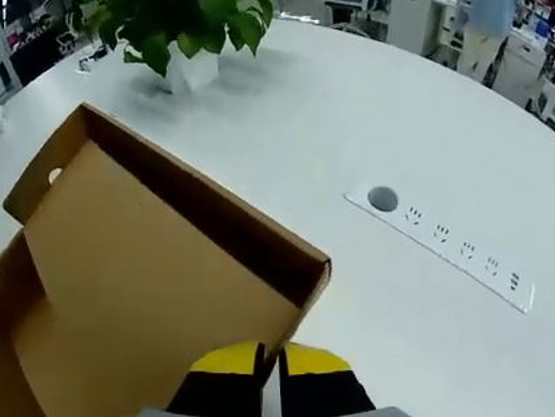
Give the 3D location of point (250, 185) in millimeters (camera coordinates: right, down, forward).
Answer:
(-35, -31, 364)

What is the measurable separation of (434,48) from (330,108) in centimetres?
296.1

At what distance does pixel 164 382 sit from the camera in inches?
5.28

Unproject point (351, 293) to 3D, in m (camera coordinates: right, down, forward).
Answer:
(0.076, 0.086, 0.270)

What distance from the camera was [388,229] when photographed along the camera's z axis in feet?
1.028

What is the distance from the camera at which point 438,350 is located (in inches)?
8.76

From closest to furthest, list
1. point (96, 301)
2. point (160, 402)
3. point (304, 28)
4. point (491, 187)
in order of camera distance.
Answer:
point (160, 402)
point (96, 301)
point (491, 187)
point (304, 28)

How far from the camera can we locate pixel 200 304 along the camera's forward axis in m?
0.156

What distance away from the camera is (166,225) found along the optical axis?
18.4cm

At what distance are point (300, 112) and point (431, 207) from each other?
0.263 meters

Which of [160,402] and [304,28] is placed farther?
[304,28]

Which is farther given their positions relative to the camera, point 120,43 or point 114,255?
point 120,43

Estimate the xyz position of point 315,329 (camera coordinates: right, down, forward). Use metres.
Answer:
(0.037, 0.115, 0.250)

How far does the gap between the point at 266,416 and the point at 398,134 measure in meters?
0.429

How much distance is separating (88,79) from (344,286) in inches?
37.88

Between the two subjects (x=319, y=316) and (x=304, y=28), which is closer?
(x=319, y=316)

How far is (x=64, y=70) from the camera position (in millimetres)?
878

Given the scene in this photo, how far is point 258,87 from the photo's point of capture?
1.716ft

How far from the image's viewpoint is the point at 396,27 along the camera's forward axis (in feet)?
7.241

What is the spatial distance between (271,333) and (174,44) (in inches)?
19.74

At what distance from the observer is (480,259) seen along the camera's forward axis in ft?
0.912

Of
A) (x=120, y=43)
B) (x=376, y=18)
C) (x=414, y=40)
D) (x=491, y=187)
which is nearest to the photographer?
(x=491, y=187)

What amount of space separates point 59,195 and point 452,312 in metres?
0.434
